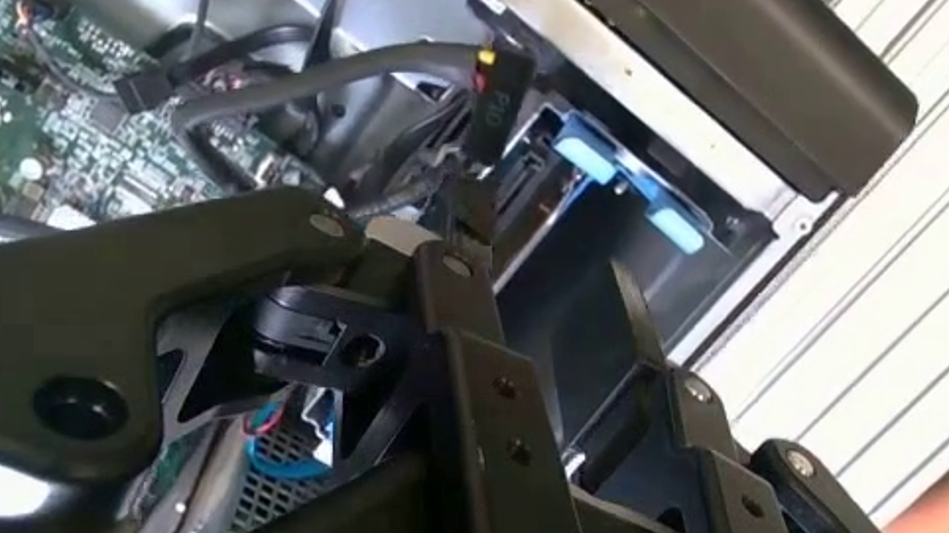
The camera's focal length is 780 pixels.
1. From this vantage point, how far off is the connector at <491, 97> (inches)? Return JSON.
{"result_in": 6.1}
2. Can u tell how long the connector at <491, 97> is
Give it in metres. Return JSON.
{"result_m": 0.023}
